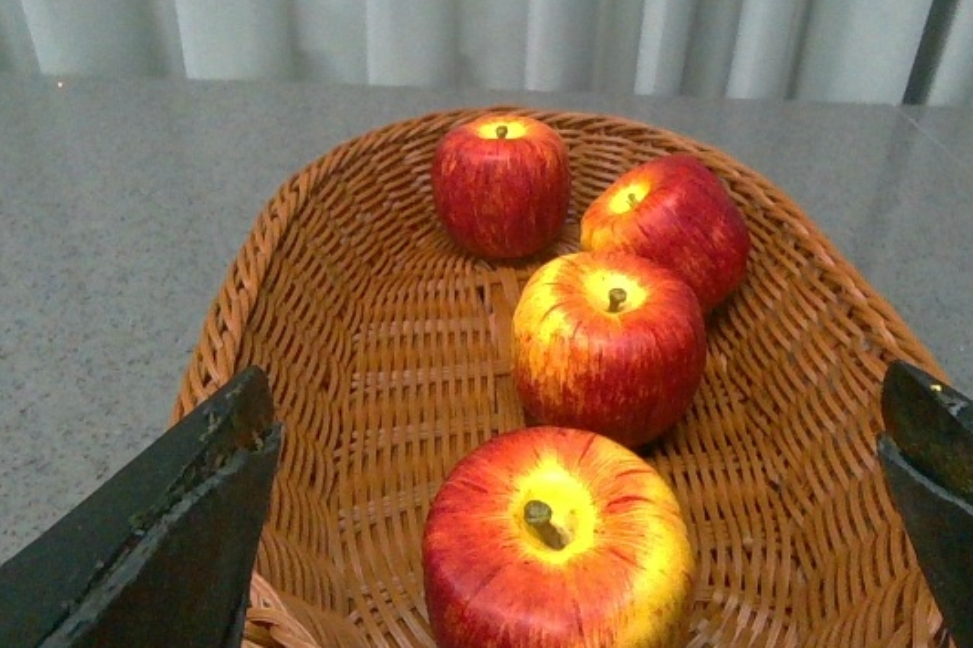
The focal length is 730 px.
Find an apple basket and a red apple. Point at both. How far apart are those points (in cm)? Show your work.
Apple basket: at (375, 327), depth ≈ 33.6 cm
Red apple: at (501, 177), depth ≈ 34.0 cm
Offset across the image ≈ 9.0 cm
Depth offset = 34.0 − 33.6 = 0.4 cm
Total distance = √(offset across the image² + depth offset²) = √(9.0² + 0.4²) = 9.0 cm
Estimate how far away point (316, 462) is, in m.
0.26
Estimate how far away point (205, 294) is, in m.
0.37
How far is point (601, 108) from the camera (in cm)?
63.4
